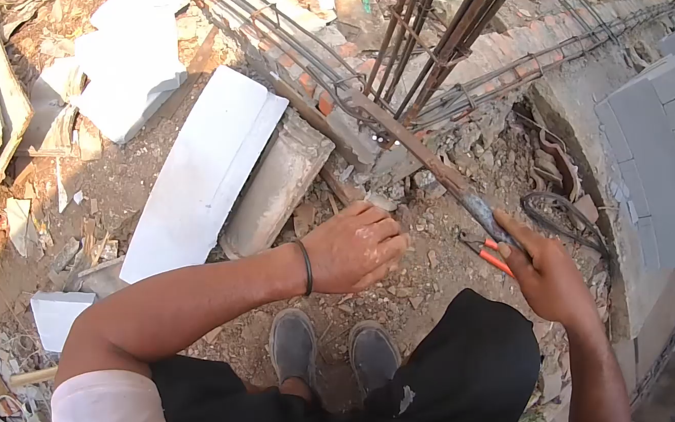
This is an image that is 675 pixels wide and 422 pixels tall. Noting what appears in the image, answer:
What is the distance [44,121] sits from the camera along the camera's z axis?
589 mm

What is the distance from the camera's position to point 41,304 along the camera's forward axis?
618 millimetres

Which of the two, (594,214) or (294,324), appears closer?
(294,324)

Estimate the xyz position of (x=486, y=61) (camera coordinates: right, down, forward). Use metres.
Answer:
(0.378, -0.377, 0.654)

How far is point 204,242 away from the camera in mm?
701

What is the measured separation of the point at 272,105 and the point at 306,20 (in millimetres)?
227

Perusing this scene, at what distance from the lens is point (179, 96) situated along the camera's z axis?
28.85 inches

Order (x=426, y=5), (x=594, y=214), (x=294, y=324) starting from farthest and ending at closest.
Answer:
(x=594, y=214) > (x=294, y=324) > (x=426, y=5)

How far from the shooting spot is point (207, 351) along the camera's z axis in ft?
2.17

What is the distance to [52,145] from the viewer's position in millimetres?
625

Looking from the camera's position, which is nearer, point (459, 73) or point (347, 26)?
point (459, 73)

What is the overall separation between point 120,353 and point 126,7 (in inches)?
36.81

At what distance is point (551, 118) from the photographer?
76.2cm

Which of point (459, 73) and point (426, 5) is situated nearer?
point (426, 5)

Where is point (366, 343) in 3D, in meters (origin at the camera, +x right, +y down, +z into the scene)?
(0.065, 0.271, 0.606)

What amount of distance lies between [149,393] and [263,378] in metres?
0.49

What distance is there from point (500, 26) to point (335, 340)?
1.01 m

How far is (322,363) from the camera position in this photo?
645 millimetres

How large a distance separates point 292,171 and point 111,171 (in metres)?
0.51

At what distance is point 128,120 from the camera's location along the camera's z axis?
63.1 cm

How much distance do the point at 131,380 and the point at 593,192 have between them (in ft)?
3.66

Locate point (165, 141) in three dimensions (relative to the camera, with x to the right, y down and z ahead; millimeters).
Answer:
(-445, -192, 719)

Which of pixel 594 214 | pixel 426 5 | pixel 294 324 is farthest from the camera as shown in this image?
pixel 594 214
